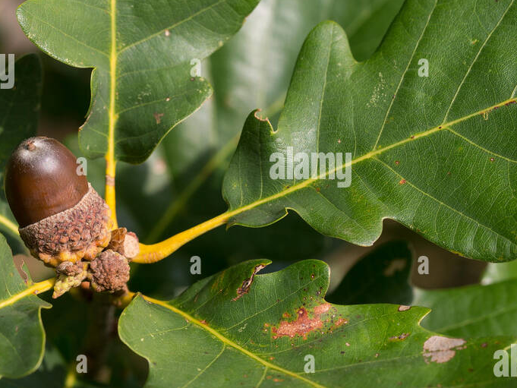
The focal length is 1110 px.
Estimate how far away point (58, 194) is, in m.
0.18
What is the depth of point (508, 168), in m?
0.18
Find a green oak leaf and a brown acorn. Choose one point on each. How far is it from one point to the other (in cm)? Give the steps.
Green oak leaf: at (493, 103), depth ≈ 18.5 cm
Brown acorn: at (55, 203), depth ≈ 17.9 cm
Gap across the image ≈ 7.4 cm
Depth gap = 18.5 - 17.9 = 0.6 cm
Distance = sqrt(gap across the image^2 + depth gap^2) = sqrt(7.4^2 + 0.6^2) = 7.4 cm
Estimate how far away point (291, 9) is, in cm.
25.6
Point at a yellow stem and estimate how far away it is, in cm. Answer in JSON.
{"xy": [179, 240], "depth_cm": 19.5}
